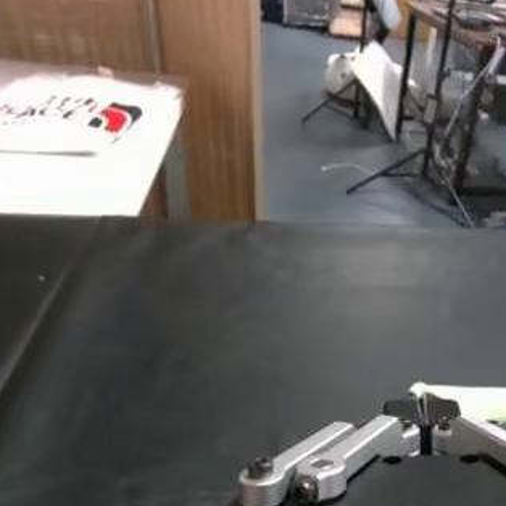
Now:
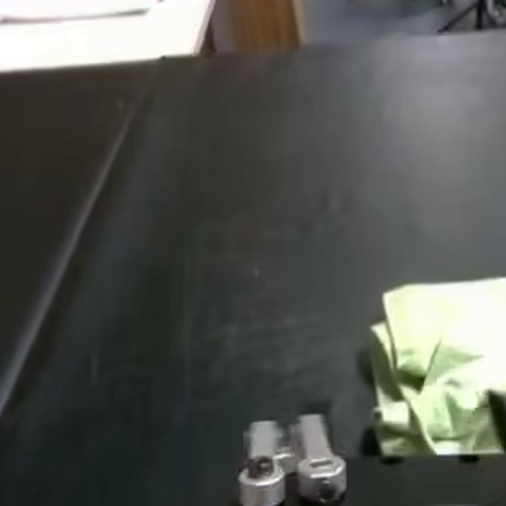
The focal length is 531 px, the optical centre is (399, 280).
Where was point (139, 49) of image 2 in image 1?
[78, 198]
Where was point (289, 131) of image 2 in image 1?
[239, 338]
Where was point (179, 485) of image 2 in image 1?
out of view
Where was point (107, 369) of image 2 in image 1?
out of view
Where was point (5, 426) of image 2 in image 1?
out of view
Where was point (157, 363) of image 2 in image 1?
out of view
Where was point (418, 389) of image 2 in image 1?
out of view
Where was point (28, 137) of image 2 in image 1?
out of view
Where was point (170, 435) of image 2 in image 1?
out of view
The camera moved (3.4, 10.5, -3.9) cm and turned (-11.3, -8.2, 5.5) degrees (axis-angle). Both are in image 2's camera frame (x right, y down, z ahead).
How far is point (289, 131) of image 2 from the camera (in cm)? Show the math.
Same point in image 1: (239, 338)
Lens distortion: small
Corrected for the turn = (239, 338) rotated by (11.3, 8.2, -5.5) degrees = (321, 244)
Parallax in y = 244 - 131 = 113 px
Pixels from centre = 244 - 280 = -36 px
Depth = (focal length * move down - pixels from centre * move ahead) / parallax = (531 * 10.5 - (-36) * (-3.9)) / 113 = (5575.5 - 140.4) / 113 = 5435.1 / 113 = 48.1 cm
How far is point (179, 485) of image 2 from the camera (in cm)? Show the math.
Same point in image 1: out of view, so can't triangulate
Depth: about 25.2 cm
